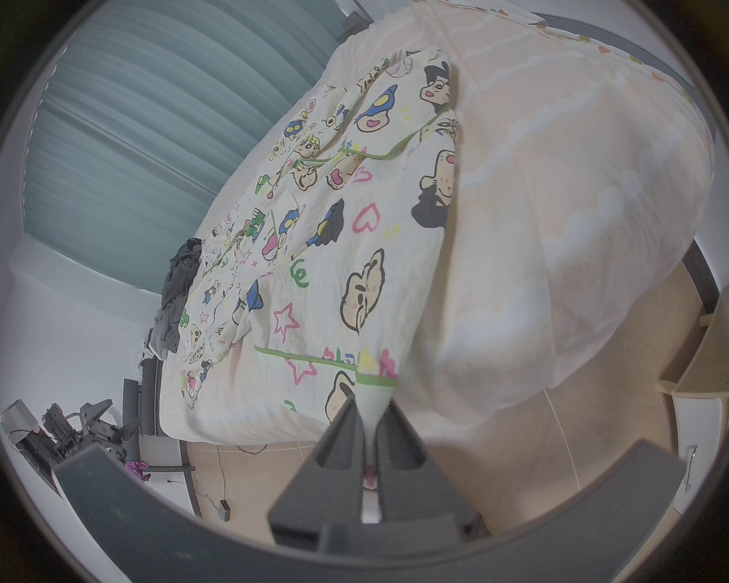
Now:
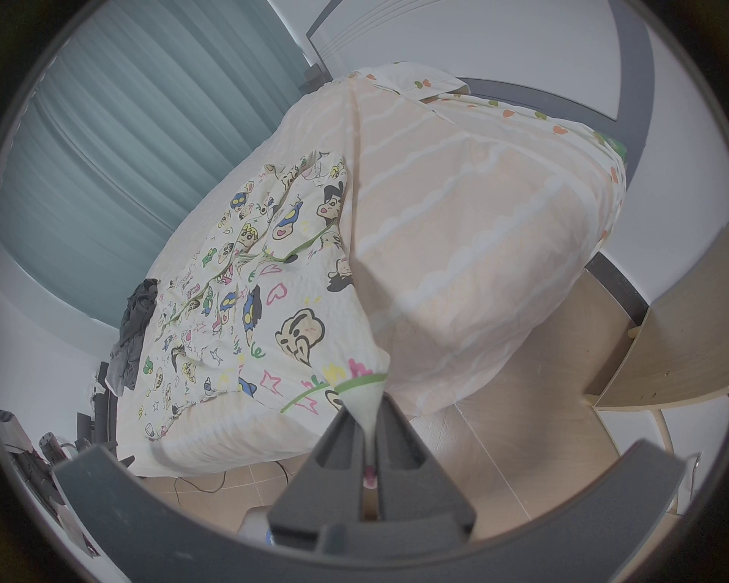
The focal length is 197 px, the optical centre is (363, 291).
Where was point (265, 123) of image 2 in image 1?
[305, 79]
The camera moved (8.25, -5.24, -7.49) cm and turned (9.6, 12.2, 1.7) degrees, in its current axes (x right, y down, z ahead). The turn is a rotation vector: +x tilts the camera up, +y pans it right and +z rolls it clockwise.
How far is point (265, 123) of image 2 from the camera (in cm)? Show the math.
In image 1: (305, 79)
Lens distortion: too large to triangulate
Estimated depth ≈ 111.5 cm
